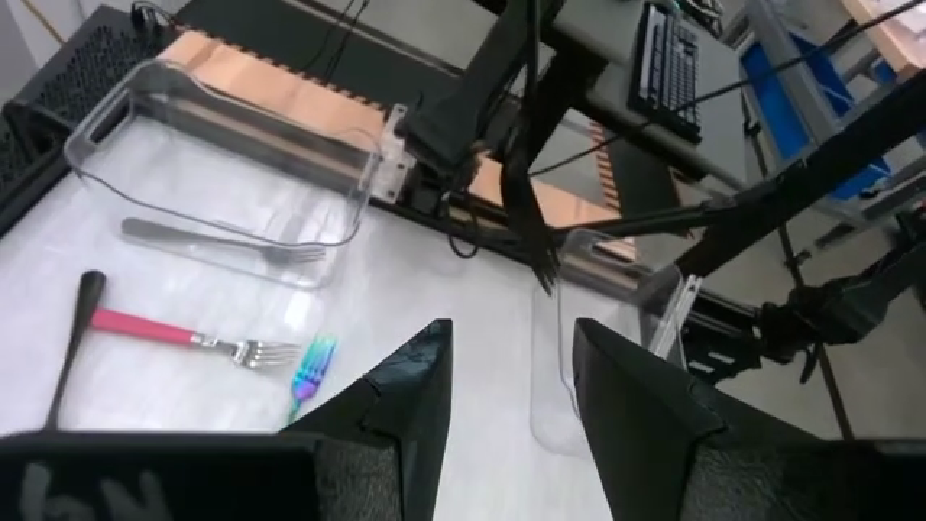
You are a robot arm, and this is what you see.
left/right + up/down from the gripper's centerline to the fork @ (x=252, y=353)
left by 8.7 in and down by 7.2 in
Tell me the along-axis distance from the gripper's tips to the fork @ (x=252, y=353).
12.0 in
